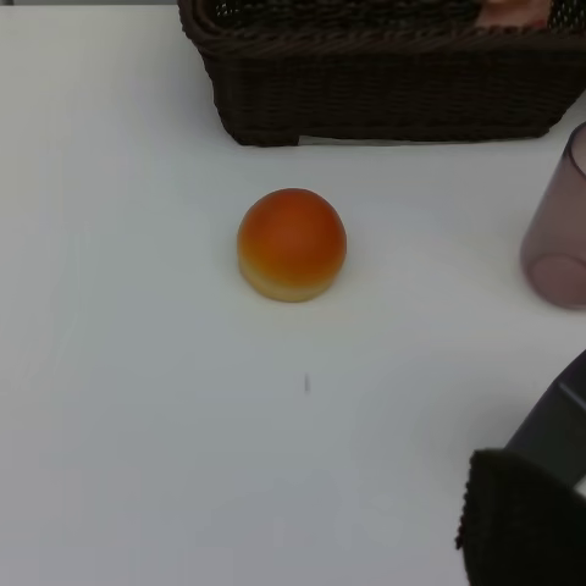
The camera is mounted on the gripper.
How much left-right adjustment before the fingers are lined up with the fruit, in cm?
=> Right by 5.0 cm.
How much left-right adjustment before the fingers are lined up with the brown basket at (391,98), in cm?
=> Right by 12.2 cm.
how far ahead of the gripper tips is the fruit along its axis
I need it in cm.
=> 30.0 cm.
Please tell me the depth of the brown basket as seen from the camera. I need it in cm.
=> 48.3 cm.
What up/down adjustment of the end effector, in its own frame, centers it on the brown basket, in cm?
=> Up by 0.6 cm.
